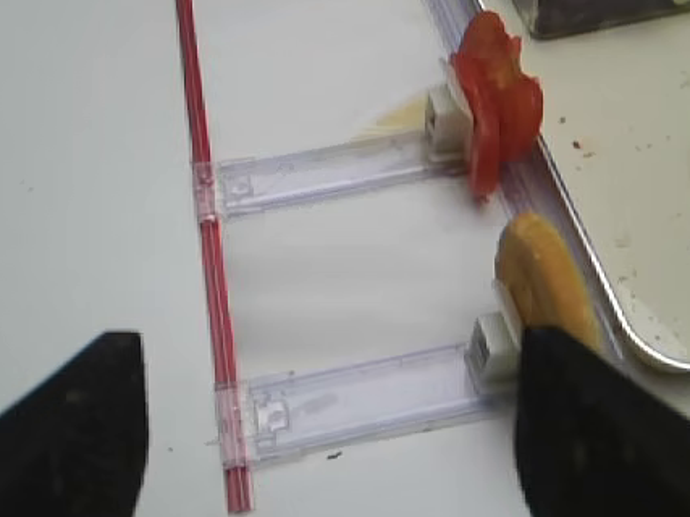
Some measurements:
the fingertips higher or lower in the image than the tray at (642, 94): Lower.
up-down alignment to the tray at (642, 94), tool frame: Down by 4.1 cm.
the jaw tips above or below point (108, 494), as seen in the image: Above.
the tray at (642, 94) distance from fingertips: 39.9 cm.
